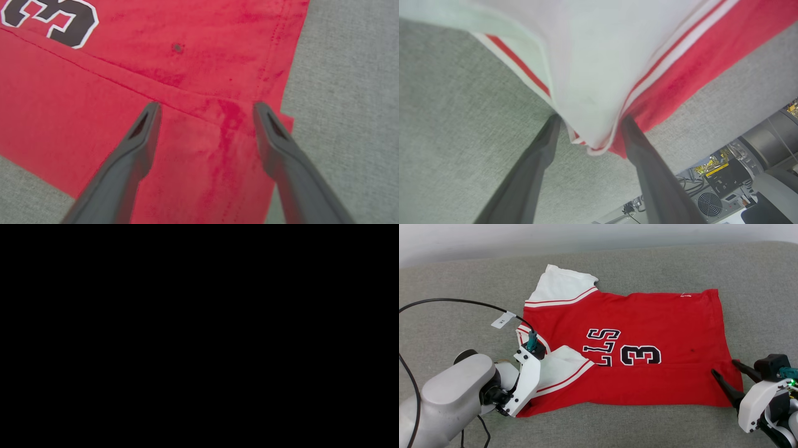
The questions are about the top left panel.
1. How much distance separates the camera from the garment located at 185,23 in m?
0.168 metres
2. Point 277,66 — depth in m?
0.154 metres
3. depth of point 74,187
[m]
0.141 metres
